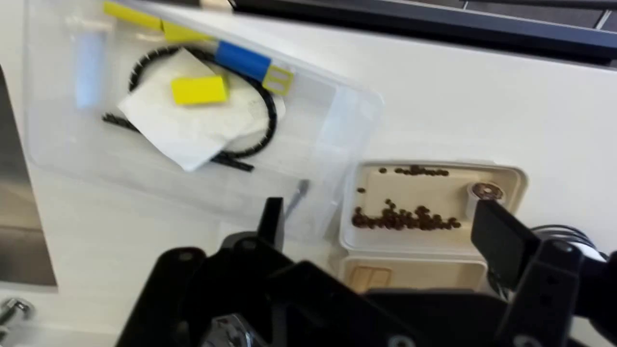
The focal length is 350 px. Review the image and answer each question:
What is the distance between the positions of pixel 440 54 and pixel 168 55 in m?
0.338

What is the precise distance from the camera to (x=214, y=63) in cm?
45.6

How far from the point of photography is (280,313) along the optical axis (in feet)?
0.314

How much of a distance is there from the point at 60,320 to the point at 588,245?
917 millimetres

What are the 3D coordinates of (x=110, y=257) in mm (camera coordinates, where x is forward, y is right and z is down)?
(591, -336, 138)

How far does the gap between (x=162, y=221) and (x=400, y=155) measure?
37.5 centimetres

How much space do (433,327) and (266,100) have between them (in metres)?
0.422

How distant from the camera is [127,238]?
1.874ft

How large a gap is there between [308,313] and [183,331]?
2.9 cm

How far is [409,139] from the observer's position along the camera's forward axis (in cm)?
48.0

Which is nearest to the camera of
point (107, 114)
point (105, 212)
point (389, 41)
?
point (389, 41)

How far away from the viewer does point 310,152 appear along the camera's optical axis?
0.490 metres

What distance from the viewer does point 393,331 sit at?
72mm

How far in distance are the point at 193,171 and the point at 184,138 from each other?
0.188 feet

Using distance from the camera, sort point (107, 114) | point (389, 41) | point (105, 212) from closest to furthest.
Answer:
point (389, 41), point (107, 114), point (105, 212)

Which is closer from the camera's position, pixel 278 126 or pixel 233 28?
pixel 233 28

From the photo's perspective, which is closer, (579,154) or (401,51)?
(401,51)

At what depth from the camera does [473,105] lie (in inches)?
18.02

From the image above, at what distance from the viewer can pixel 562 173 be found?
1.644 ft

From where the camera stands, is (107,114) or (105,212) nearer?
(107,114)

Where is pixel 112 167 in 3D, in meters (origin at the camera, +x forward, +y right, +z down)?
(0.510, -0.287, -0.011)

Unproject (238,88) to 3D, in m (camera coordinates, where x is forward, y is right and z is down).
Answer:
(0.474, -0.098, -0.115)

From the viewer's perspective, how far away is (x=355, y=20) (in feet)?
1.609
